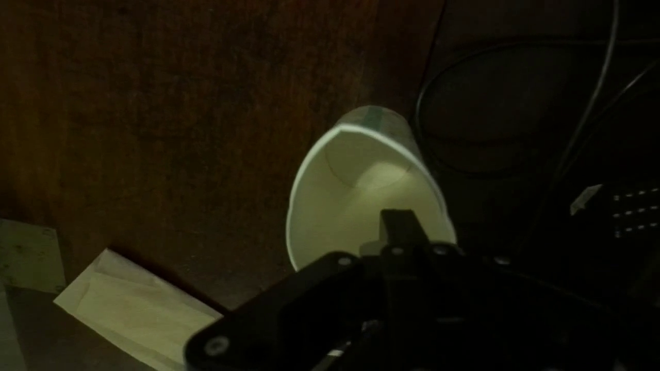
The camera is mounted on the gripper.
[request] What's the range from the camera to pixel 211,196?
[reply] 0.295 meters
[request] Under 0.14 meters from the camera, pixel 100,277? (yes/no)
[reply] no
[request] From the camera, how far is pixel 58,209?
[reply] 0.311 meters
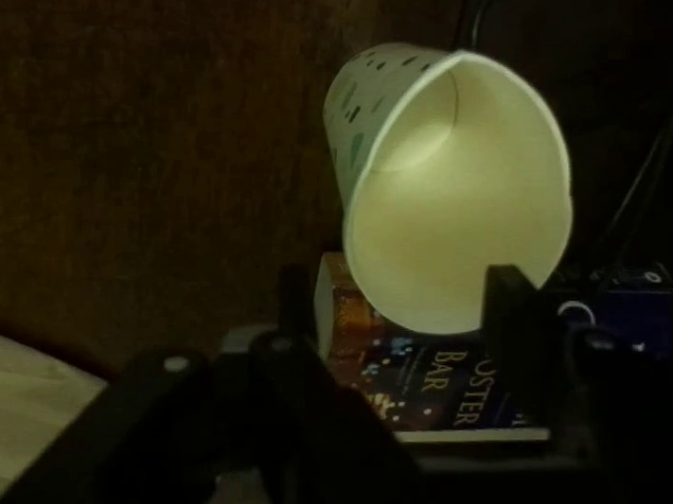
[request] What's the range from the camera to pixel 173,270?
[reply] 0.352 meters
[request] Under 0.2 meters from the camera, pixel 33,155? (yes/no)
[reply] no
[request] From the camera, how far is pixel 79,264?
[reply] 0.341 meters
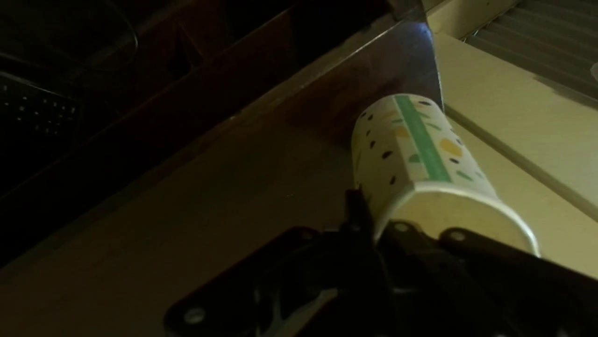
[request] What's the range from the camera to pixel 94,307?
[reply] 0.226 meters
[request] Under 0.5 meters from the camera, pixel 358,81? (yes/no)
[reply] yes
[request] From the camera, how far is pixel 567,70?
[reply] 0.514 meters
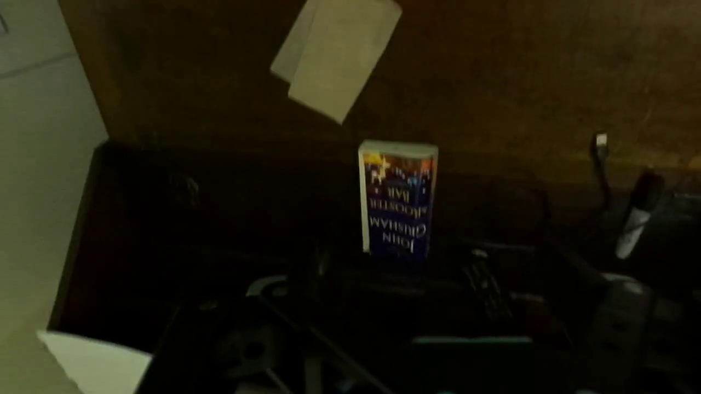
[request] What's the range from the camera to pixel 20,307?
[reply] 0.879 meters
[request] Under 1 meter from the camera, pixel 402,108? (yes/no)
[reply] yes
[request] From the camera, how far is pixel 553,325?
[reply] 0.681 meters
